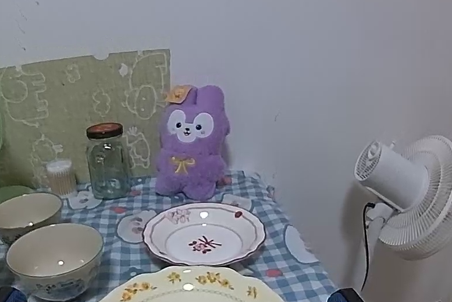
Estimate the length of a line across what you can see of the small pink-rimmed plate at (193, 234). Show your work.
True size ≈ 17.6 cm
Edges: (143, 234), (264, 234)
Apparent size = 264 − 143 = 121 px
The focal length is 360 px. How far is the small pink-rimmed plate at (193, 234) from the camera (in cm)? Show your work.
Depth = focal length × true size / apparent size = 360 × 17.6 / 121 = 52.4 cm
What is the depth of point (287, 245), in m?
0.52
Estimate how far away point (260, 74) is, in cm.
73.0
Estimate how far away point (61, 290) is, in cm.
38.5
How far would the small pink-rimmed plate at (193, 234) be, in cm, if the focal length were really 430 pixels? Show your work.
Depth = focal length × true size / apparent size = 430 × 17.6 / 121 = 62.5 cm
